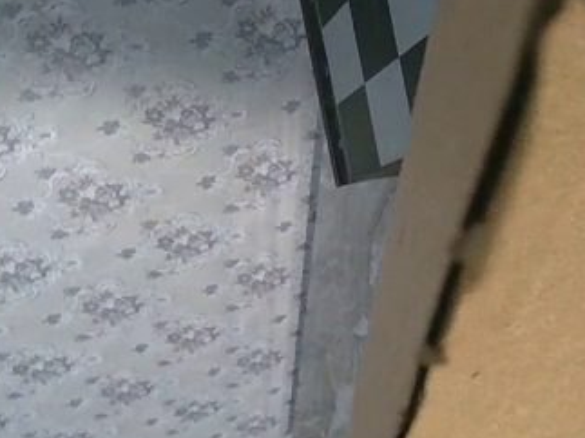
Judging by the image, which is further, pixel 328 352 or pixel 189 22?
pixel 328 352

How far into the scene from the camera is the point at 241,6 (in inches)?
18.49

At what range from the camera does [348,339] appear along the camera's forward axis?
1.779 feet

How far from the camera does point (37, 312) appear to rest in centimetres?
58.0

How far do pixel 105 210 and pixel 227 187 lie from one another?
92 mm

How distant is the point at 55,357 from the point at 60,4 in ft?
1.03

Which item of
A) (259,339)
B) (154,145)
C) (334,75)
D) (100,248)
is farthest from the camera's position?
(259,339)

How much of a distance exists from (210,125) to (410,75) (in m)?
0.26

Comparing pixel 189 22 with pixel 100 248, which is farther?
pixel 100 248

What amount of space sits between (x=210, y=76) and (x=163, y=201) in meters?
0.11

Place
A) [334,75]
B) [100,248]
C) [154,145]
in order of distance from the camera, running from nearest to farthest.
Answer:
1. [334,75]
2. [154,145]
3. [100,248]

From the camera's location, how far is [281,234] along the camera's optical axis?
60.9 cm

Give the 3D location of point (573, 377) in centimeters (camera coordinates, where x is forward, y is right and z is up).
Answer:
(12.2, 5.1, -2.9)

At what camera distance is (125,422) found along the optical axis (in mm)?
707

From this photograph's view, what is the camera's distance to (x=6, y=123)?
47.2 cm

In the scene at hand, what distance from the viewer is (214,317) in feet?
2.13

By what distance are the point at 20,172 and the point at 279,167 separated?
0.610ft

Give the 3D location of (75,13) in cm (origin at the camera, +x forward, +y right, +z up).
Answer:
(44.2, -12.9, 12.2)

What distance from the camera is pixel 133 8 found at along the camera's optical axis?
1.477 ft

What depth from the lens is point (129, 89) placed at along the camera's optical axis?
483 millimetres

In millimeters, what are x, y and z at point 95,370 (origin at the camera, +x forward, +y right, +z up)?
(645, -176, -136)

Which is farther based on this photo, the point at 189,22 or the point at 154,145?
the point at 154,145

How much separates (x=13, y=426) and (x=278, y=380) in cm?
25.5
